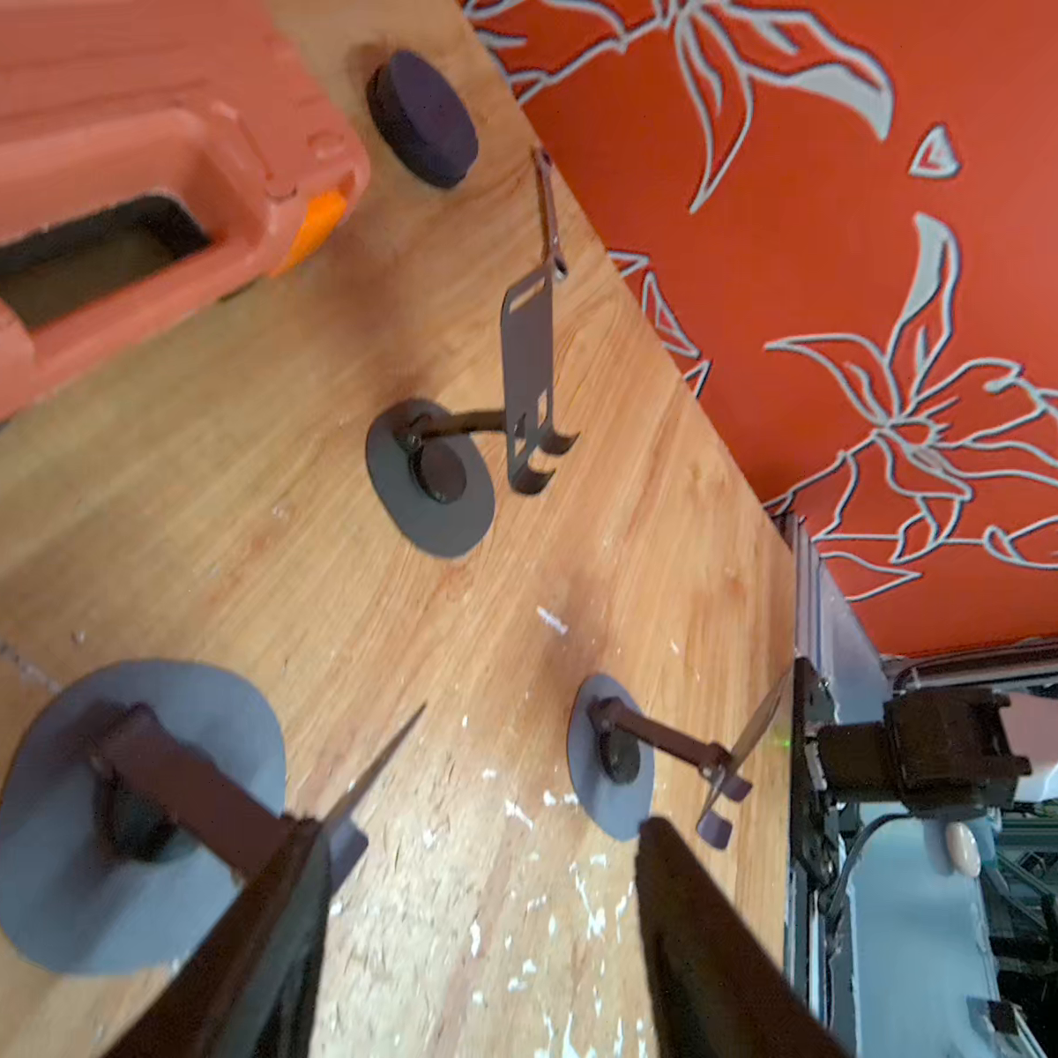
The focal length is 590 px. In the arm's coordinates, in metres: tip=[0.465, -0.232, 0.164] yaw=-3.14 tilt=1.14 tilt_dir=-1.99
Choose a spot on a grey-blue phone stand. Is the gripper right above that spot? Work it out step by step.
Grey-blue phone stand: at (136, 805)
Going straight down, the gripper lands at: (182, 857)
Gap right in the image ≈ -0.017 m
Gap up in the image ≈ 0.013 m
Image right, in the arm's axes = (cos(yaw), sin(yaw)) = (cos(-3.14), sin(-3.14)) = (-1.000, -0.002)
Image up, in the arm's axes = (-sin(yaw), cos(yaw)) = (0.002, -1.000)
Move = gap right × image right + gap up × image up = -0.017 × (-1.000, -0.002) + 0.013 × (0.002, -1.000) = (0.017, -0.013) m
New position = tip + move = (0.465, -0.232) + (0.017, -0.013) = (0.482, -0.245) m
Distance to move = √(0.017² + (-0.013)²) = 0.021 m
Lined up (within 0.02 m)? 0.021 ≥ 0.02, so no
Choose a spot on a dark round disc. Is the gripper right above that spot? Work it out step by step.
Dark round disc: at (420, 120)
Going straight down, the gripper lands at: (182, 857)
Gap right in the image ≈ 0.046 m
Gap up in the image ≈ 0.392 m
Image right, in the arm's axes = (cos(yaw), sin(yaw)) = (cos(-3.14), sin(-3.14)) = (-1.000, -0.002)
Image up, in the arm's axes = (-sin(yaw), cos(yaw)) = (0.002, -1.000)
Move = gap right × image right + gap up × image up = 0.046 × (-1.000, -0.002) + 0.392 × (0.002, -1.000) = (-0.045, -0.392) m
New position = tip + move = (0.465, -0.232) + (-0.045, -0.392) = (0.420, -0.624) m
Distance to move = √((-0.045)² + (-0.392)²) = 0.395 m
Lined up (within 0.02 m)? 0.395 ≥ 0.02, so no
